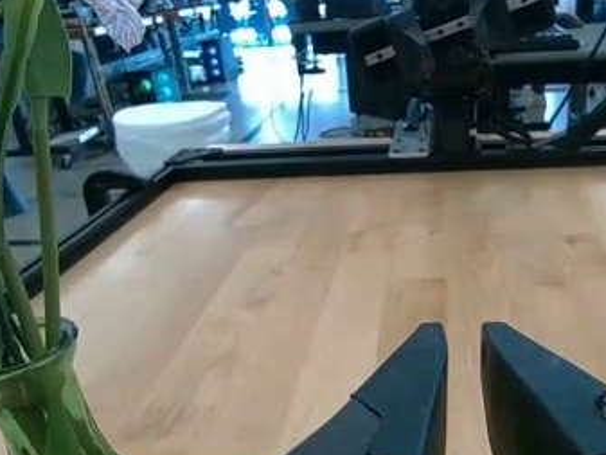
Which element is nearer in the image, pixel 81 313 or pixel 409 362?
pixel 409 362

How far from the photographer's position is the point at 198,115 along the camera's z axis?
91.71 inches

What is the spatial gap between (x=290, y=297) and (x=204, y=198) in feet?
0.95

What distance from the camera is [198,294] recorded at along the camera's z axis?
500mm

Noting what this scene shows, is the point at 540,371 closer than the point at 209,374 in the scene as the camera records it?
Yes

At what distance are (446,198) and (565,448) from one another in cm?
60.0

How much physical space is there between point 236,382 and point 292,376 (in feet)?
0.12

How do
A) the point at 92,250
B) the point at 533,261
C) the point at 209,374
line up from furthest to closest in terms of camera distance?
the point at 92,250 → the point at 533,261 → the point at 209,374

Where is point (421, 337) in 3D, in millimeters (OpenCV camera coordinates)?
(20, 19, 97)

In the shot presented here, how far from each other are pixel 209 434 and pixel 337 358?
9.5cm

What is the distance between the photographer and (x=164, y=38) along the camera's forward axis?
4765mm

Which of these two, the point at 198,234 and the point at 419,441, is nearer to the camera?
the point at 419,441

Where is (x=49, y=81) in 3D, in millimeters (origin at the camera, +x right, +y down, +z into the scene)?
(-70, -41, 182)

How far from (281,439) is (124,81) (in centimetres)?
442.1

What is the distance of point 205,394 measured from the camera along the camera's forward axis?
370 millimetres

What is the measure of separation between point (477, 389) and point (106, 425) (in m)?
0.22

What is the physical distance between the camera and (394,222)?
1.954 feet

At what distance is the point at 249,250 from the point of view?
0.57 meters

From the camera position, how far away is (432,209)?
61.6 cm

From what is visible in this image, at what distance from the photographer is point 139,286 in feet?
1.74

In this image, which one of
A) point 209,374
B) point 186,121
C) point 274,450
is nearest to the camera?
point 274,450

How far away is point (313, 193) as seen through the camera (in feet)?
2.32

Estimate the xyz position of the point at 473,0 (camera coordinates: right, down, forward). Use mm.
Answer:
(151, -201, 507)
